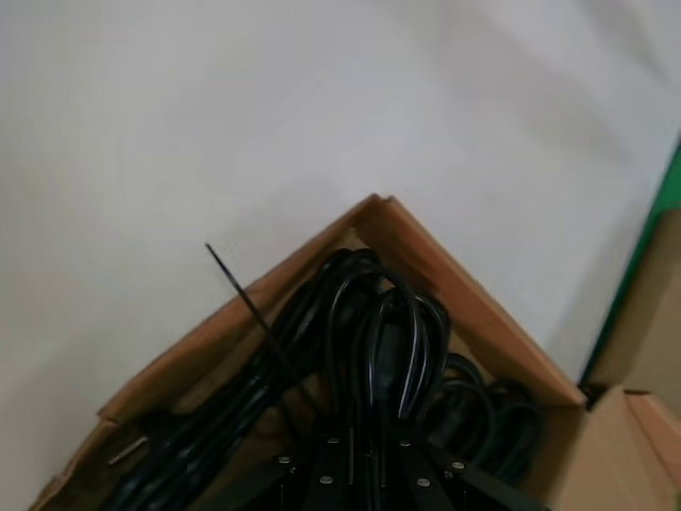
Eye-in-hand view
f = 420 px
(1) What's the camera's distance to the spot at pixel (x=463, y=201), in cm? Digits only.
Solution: 33.7
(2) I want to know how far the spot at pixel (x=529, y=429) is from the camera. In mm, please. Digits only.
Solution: 258
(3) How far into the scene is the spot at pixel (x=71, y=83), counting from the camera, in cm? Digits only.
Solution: 24.9
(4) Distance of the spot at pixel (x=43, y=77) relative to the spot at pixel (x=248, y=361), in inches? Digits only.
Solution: 8.1
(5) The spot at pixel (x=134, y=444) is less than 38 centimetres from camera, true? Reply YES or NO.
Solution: YES
